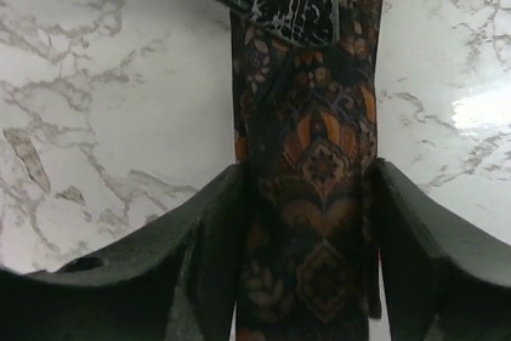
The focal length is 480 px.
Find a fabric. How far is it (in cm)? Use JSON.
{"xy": [304, 102], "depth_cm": 13.0}
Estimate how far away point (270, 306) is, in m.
0.128
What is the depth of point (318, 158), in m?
0.129
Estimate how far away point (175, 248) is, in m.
0.082
